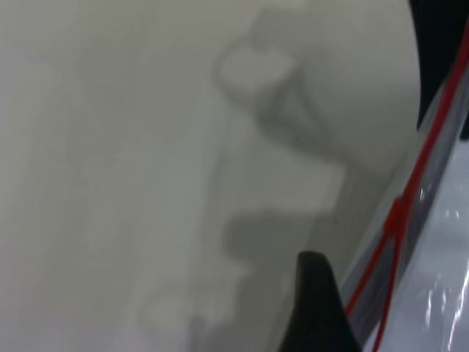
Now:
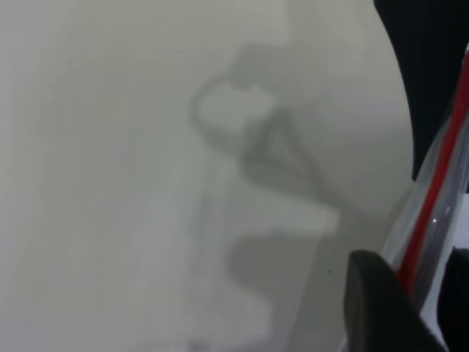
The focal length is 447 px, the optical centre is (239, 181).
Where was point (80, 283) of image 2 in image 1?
[107, 227]
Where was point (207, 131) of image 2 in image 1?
[226, 91]
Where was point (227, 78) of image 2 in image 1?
[246, 41]
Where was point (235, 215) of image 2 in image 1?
[251, 170]
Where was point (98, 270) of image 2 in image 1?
[124, 216]
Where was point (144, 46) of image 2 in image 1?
[168, 8]
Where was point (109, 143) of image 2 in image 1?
[134, 99]
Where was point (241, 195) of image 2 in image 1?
[257, 151]
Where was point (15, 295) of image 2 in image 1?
[47, 236]
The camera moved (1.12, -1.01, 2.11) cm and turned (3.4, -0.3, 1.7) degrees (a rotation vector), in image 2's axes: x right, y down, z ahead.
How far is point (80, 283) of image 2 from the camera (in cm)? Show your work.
Same point in image 1: (107, 227)
Lens distortion: small
Corrected for the turn = (107, 227) rotated by (-3.4, 0.3, -1.7) degrees = (110, 258)
Disparity in x = 110 - 80 = 30 px
Pixels from centre = 110 - 239 = -129 px
Depth = (focal length * move right - pixels from centre * move ahead) / disparity = (447 * 1.12 - (-129) * 2.11) / 30 = (500.64 - (-272.19)) / 30 = 772.83 / 30 = 25.8 cm
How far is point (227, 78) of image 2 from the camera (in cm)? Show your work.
Same point in image 1: (246, 41)
Lens distortion: small
Corrected for the turn = (246, 41) rotated by (-3.4, 0.3, -1.7) degrees = (245, 69)
Disparity in x = 245 - 227 = 18 px
Pixels from centre = 245 - 239 = 6 px
Depth = (focal length * move right - pixels from centre * move ahead) / disparity = (447 * 1.12 - 6 * 2.11) / 18 = (500.64 - 12.66) / 18 = 487.98 / 18 = 27.1 cm
